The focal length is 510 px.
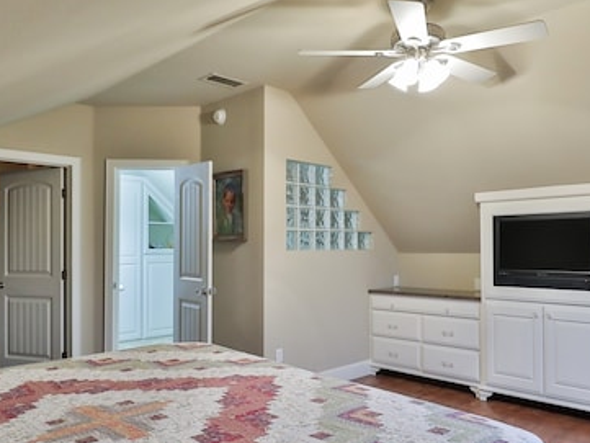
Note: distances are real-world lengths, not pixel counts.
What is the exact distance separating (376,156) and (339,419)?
10.6 feet

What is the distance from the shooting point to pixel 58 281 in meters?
4.42

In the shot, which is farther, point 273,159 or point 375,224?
point 375,224

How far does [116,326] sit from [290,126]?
88.8 inches

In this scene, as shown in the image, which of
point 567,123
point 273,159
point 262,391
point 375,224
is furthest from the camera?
point 375,224

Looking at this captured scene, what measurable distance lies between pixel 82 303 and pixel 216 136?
1.82m

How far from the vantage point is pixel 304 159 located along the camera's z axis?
4.51 m

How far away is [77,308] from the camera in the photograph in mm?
4362

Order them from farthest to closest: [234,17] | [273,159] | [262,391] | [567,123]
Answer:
[273,159]
[567,123]
[234,17]
[262,391]

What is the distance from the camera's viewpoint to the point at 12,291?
467 centimetres

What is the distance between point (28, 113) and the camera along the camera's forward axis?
3722mm

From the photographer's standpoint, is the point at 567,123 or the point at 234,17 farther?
the point at 567,123

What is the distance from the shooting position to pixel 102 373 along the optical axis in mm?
2163

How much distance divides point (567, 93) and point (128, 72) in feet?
9.04

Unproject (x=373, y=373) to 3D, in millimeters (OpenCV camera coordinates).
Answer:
(775, 1494, 4952)

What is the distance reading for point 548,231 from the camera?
149 inches

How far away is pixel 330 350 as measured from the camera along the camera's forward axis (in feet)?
15.0

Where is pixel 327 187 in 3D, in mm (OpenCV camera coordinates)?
(307, -309, 4717)

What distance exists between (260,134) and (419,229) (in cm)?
183

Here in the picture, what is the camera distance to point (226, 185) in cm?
444

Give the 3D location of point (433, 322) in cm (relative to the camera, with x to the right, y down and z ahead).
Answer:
(124, 91, 449)

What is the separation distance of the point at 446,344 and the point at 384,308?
700 mm

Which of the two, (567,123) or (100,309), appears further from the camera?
(100,309)
